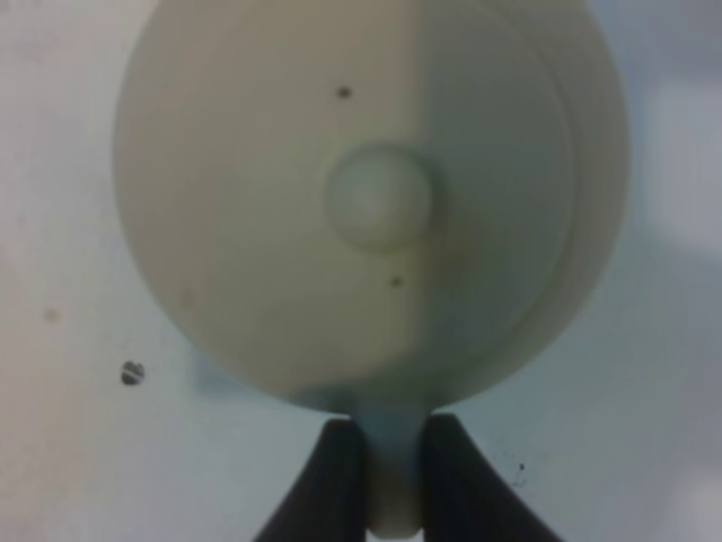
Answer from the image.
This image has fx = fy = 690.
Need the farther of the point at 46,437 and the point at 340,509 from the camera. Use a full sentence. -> In this photo, of the point at 46,437 and the point at 340,509, the more distant one is the point at 46,437.
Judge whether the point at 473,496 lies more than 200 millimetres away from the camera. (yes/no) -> no
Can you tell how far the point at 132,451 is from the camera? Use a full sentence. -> Along the camera's viewing axis, the point at 132,451 is 202 millimetres out.
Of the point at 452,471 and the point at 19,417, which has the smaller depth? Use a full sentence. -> Comparing how far the point at 452,471 and the point at 19,417 are from the camera, the nearer is the point at 452,471.
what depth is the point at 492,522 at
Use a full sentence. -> Measured from the camera, the point at 492,522 is 82 millimetres away.
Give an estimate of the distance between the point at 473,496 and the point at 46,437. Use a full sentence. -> The estimated distance from the point at 46,437 to the point at 473,496 is 151 millimetres.
